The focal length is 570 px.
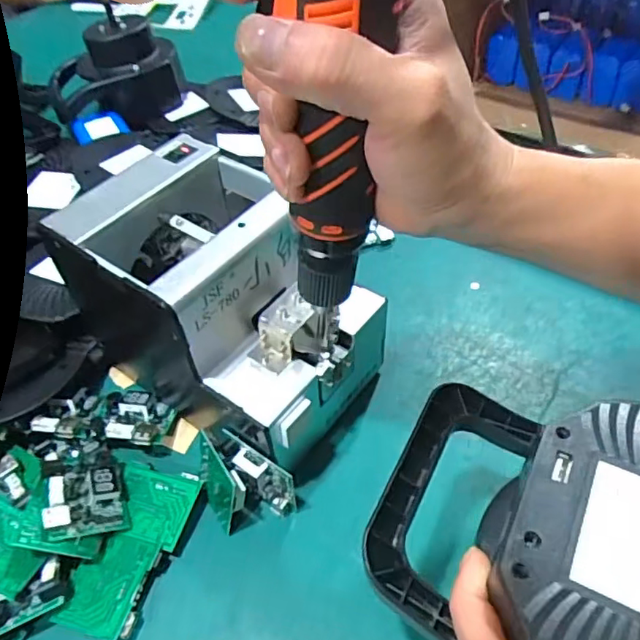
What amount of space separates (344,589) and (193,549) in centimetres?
9.7

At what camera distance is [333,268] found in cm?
28.4

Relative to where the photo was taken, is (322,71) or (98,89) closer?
(322,71)

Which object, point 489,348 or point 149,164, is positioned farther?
point 489,348

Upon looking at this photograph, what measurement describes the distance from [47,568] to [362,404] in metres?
0.228

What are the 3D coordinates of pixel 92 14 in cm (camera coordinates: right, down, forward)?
(-40.4, -54.3, 100.4)

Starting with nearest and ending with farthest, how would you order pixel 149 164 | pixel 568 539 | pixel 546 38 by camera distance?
pixel 568 539 < pixel 149 164 < pixel 546 38

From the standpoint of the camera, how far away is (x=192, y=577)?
34.4 cm

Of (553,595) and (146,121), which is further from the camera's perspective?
(146,121)

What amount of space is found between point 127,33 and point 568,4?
53.1 centimetres

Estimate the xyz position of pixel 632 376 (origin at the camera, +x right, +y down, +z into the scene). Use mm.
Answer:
(232, 42, 420)

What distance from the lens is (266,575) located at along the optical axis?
34.0 cm

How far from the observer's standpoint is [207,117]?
708 millimetres

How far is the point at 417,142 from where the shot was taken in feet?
0.668

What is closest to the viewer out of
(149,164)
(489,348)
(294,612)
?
(294,612)

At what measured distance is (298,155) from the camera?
230 millimetres

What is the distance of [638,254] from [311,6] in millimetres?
178

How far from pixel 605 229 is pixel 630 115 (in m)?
0.486

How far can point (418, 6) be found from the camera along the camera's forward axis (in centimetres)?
21.6

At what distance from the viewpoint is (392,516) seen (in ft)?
0.825

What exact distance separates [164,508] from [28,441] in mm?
119

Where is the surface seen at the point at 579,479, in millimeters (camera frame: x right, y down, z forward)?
(108, 66, 234)

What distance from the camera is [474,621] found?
0.219m
